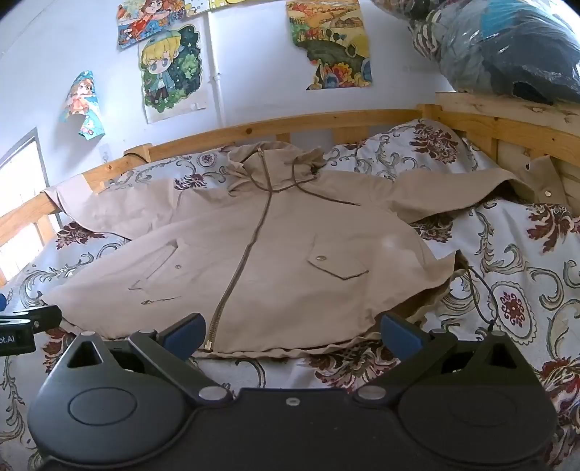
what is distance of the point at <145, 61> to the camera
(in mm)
729
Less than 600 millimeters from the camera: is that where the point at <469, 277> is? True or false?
True.
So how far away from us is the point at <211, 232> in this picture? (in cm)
52.4
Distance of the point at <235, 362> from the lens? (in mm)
252
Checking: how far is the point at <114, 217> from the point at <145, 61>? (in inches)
27.2
